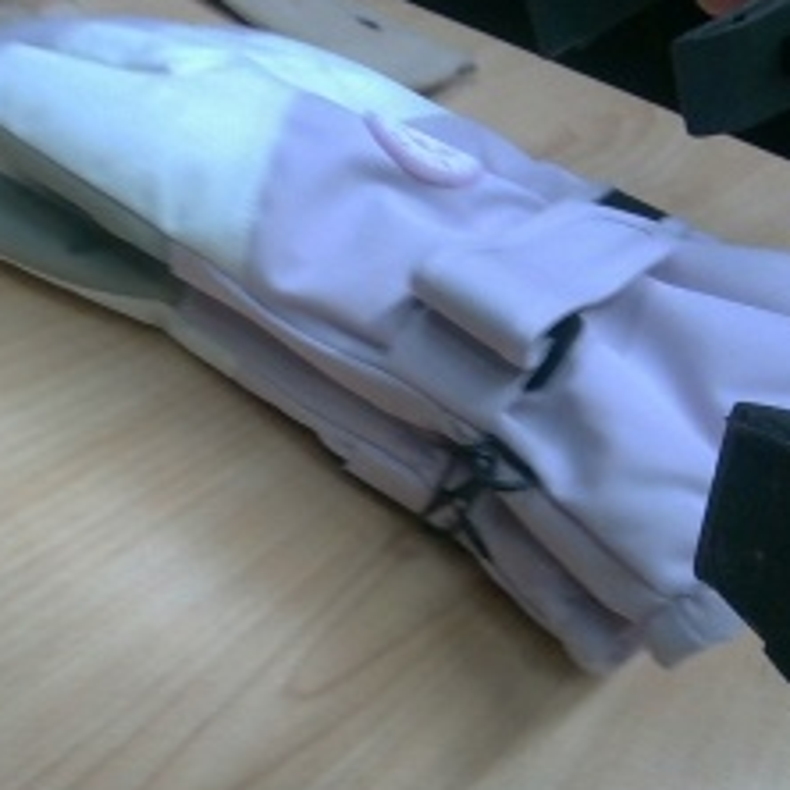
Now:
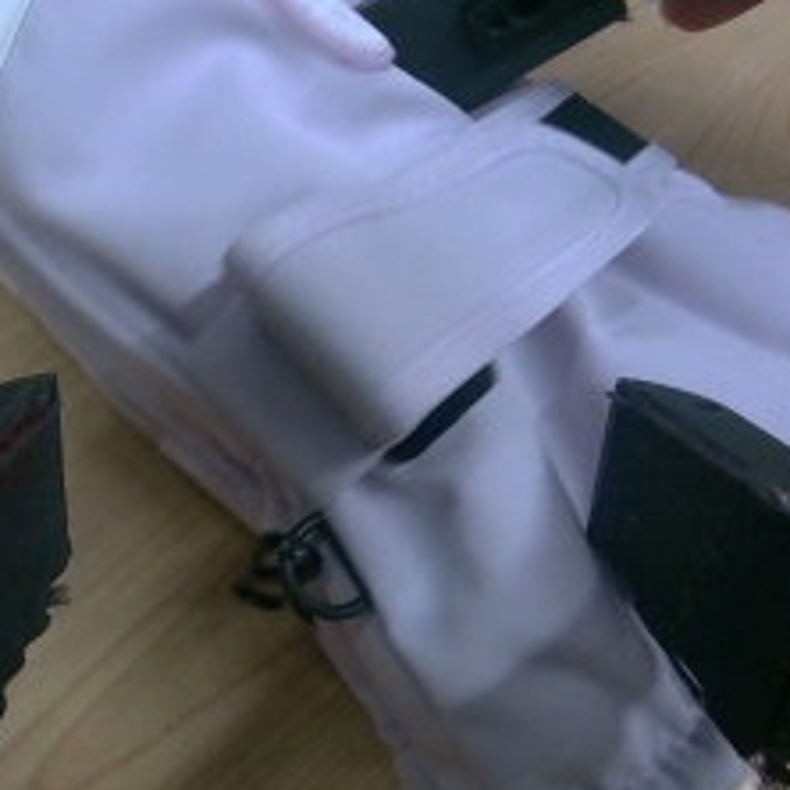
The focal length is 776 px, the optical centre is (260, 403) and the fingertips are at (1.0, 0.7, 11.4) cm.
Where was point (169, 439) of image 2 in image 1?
[360, 444]
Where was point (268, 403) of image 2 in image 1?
[442, 369]
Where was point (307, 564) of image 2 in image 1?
[487, 463]
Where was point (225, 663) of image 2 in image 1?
[411, 614]
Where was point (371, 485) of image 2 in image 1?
[516, 409]
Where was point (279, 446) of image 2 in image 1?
[454, 394]
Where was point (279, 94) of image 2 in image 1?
[410, 209]
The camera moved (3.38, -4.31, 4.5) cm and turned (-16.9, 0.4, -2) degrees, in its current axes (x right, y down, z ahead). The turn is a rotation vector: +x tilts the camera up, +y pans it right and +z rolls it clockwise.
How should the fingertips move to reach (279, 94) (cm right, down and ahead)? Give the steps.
Same point in image 1: (410, 209)
Lens distortion: small
Without the rotation = (410, 209) rotated by (16.9, -0.4, 2) degrees = (435, -55)
Disparity in x = 435 - 279 = 156 px
Pixels from centre = 435 - 260 = 175 px
Depth = (focal length * move right - pixels from centre * move ahead) / disparity = (776 * 3.38 - 175 * 4.5) / 156 = (2622.88 - 787.5) / 156 = 1835.38 / 156 = 11.8 cm
Right of the camera = (x - centre x) * depth / focal length = (279 - 260) * 11.8 / 776 = 0.3 cm
Down from the camera = (y - centre y) * depth / focal length = (94 - 403) * 11.8 / 776 = -4.7 cm
Offset = (right, down, depth) - fingertips = (0.3, -4.7, 11.8) - (1.0, 0.7, 11.4) = (-0.7, -5.4, 0.4) cm
Would the fingertips close on that exact spot? no
